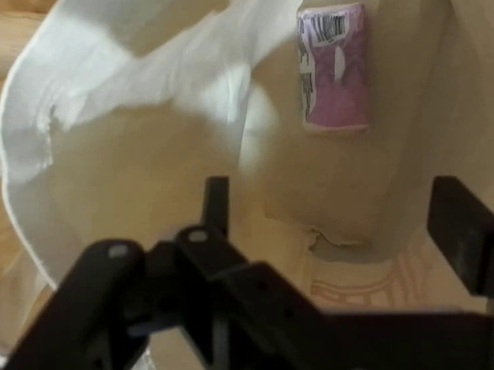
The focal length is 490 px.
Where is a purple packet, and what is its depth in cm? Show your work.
Location: (331, 25)
Endpoints: (331, 7), (336, 131)
Apparent size = sqrt((336 - 331)^2 + (131 - 7)^2) = 124 px
Physical size ≈ 11.0 cm
Depth = focal length * physical size / apparent size = 490 * 11.0 / 124 = 43.5 cm
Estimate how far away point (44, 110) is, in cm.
17.8
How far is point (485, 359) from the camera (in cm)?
8.4
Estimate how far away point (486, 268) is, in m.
0.13
